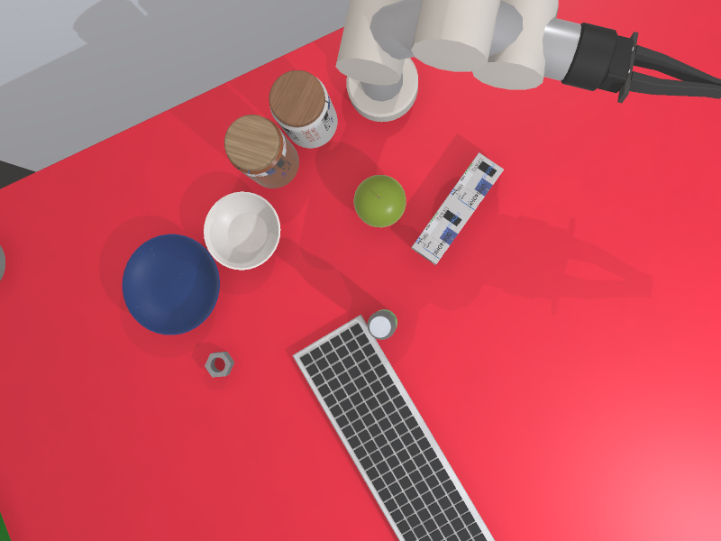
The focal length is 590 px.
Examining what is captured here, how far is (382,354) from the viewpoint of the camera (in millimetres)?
953

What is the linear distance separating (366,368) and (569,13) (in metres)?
0.659

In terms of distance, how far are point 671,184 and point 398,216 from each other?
0.434 meters

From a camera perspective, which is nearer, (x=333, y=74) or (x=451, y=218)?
(x=451, y=218)

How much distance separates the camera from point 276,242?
3.148 ft

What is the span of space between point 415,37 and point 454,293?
426 mm

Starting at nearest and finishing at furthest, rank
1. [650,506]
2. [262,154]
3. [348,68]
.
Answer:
[348,68] < [262,154] < [650,506]

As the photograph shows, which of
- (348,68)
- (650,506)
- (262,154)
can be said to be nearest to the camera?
(348,68)

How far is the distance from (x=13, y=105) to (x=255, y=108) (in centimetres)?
65.2

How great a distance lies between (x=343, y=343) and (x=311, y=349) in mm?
54

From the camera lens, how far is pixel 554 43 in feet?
2.315

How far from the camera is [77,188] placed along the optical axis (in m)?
1.024

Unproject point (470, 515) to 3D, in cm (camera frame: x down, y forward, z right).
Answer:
(38.2, 92.9, 17.2)

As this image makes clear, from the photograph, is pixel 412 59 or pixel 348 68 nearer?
pixel 348 68

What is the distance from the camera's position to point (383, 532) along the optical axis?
3.138 ft

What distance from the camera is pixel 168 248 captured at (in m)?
0.991

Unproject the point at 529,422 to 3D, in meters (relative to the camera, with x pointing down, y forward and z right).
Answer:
(0.241, 0.942, 0.268)

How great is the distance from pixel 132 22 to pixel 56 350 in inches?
25.91

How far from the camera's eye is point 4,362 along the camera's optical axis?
102.4 centimetres

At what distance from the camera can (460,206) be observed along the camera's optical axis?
0.930 m

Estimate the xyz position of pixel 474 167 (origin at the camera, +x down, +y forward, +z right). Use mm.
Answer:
(-162, 930, 178)

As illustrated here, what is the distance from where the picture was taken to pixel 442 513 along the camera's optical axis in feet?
3.062
